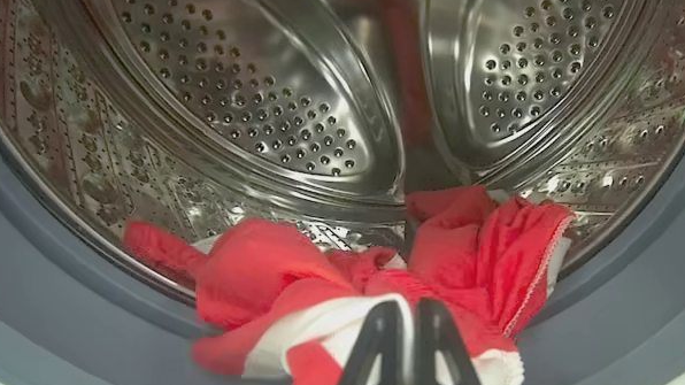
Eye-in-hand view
depth to the spot at pixel [282, 163] (m): 0.544
the spot at pixel [377, 197] depth (m): 0.552
real distance the spot at pixel [117, 299] to the spot at pixel [193, 87] (m): 0.281
